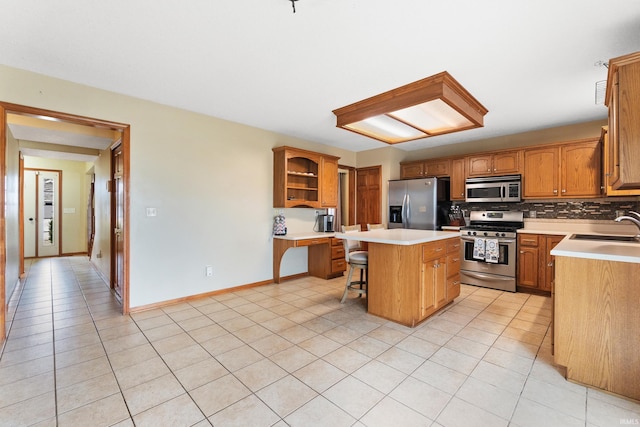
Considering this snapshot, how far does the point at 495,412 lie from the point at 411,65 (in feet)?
8.41

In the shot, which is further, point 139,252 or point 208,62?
point 139,252

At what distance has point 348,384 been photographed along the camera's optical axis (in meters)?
1.90

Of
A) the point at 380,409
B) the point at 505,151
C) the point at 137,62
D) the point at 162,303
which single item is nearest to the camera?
the point at 380,409

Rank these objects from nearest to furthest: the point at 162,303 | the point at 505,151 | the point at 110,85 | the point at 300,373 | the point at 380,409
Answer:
the point at 380,409 < the point at 300,373 < the point at 110,85 < the point at 162,303 < the point at 505,151

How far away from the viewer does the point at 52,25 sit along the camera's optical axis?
6.40ft

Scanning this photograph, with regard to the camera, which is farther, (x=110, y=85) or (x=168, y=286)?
(x=168, y=286)

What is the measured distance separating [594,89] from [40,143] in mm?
7810

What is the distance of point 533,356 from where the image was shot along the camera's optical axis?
228 centimetres

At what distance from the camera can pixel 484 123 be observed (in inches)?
160

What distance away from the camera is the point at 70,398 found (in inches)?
69.6

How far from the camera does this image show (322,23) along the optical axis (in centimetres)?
195

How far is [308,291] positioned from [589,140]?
14.0 ft

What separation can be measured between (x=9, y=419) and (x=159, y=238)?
6.57 ft

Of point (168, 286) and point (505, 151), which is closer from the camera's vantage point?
point (168, 286)

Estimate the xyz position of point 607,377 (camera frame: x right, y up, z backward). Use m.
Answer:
(1.85, -1.06, -1.85)

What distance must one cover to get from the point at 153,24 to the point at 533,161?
192 inches

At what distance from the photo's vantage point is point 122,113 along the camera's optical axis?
10.2 ft

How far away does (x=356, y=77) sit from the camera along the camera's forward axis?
2.72 m

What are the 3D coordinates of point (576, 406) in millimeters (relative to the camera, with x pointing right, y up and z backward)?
(1518, -1142, -1697)

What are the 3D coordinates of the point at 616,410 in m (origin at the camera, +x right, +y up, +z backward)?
(1.73, -1.15, -1.67)

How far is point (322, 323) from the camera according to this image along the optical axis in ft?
9.56

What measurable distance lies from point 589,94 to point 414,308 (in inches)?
116
